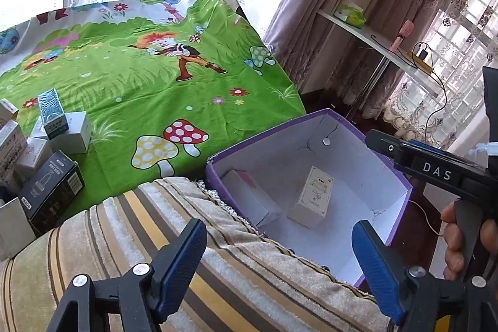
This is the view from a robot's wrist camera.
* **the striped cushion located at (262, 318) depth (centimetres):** 11.1
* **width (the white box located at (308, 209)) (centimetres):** 5.4
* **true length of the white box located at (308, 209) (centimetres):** 10.3
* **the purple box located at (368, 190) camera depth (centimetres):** 48.2
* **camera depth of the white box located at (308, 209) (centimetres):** 37.2
